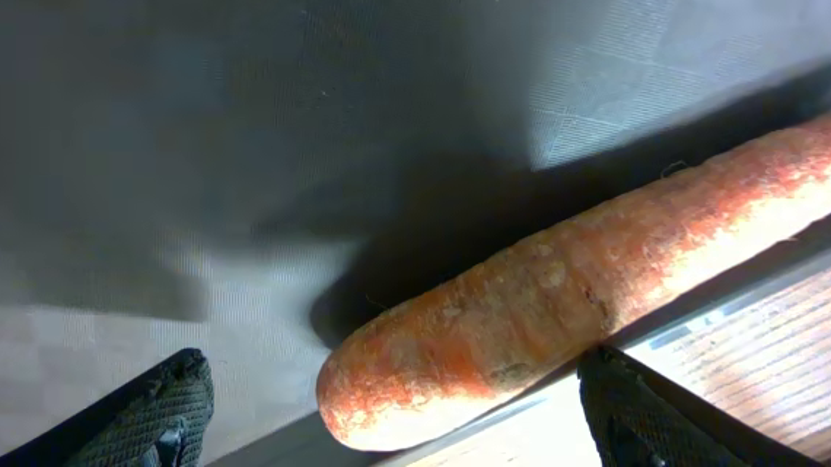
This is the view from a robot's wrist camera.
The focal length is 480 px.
The TCP must translate sideways to align with the carrot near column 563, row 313, by 3.2 centimeters to the right.
